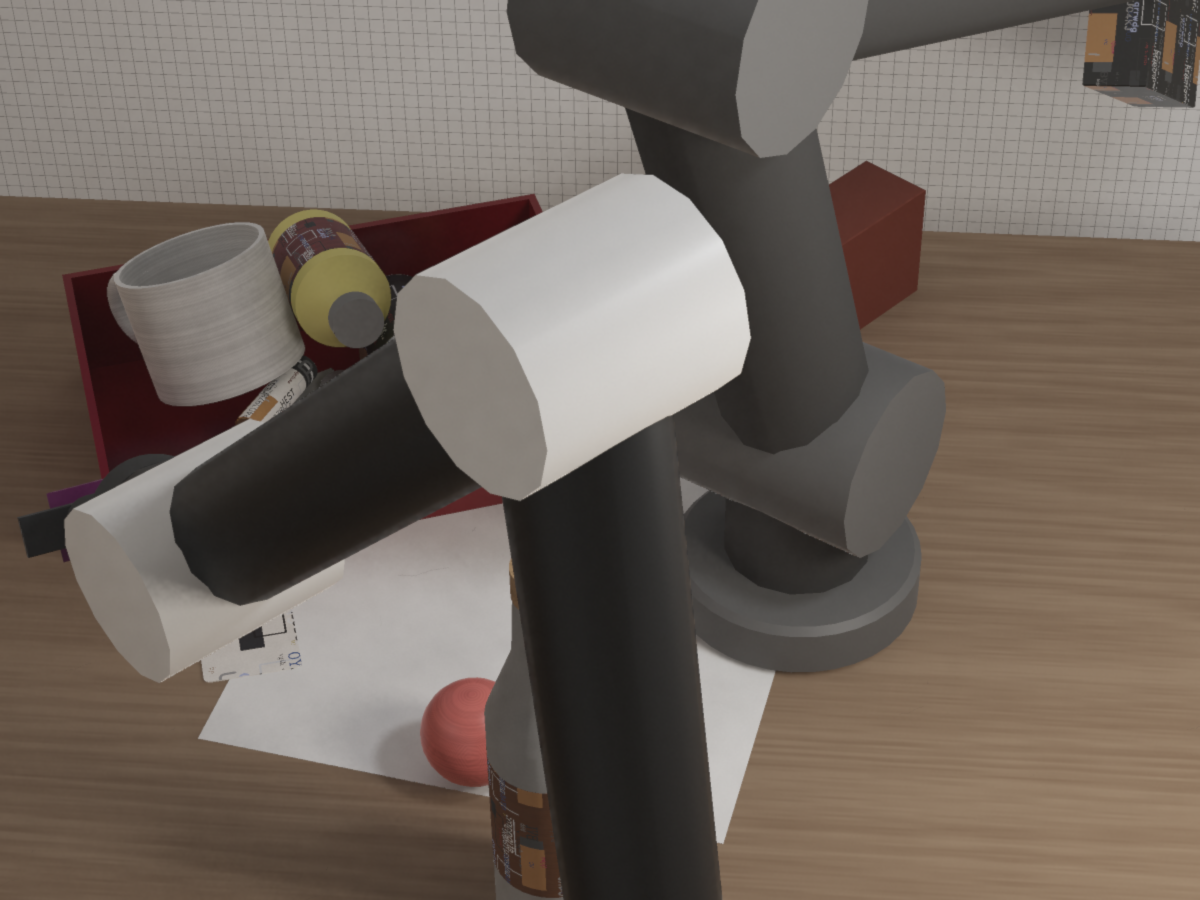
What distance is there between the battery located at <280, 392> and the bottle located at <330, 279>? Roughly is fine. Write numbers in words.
Seven centimetres.
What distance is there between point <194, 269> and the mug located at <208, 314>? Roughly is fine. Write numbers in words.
Nine centimetres.
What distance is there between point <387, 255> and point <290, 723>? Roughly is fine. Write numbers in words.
Thirty-six centimetres.
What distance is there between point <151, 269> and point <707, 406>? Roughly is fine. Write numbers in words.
Thirty-eight centimetres.
